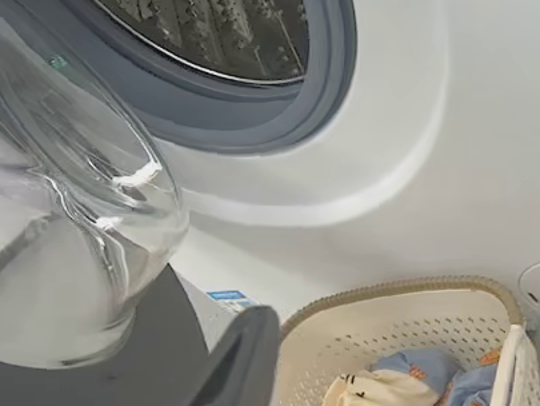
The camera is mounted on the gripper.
Tell me the distance between point (391, 317) and point (319, 333). Give it in cm.
8.8
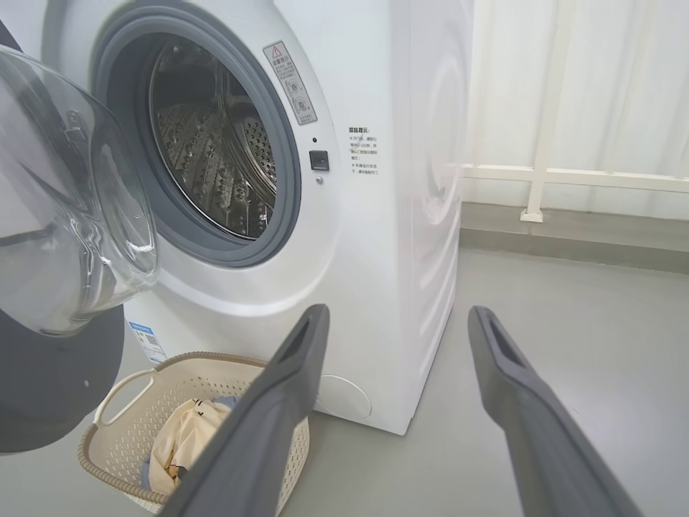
Tell me the distance between point (681, 185) and point (450, 113). Give it in cm.
94.4
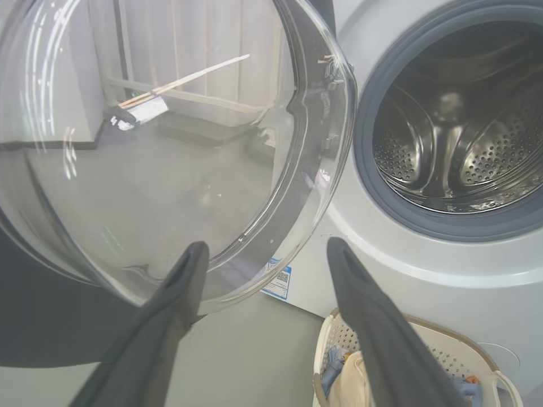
Tell me the distance between point (289, 325) and point (422, 245). Give it in cm.
33.9
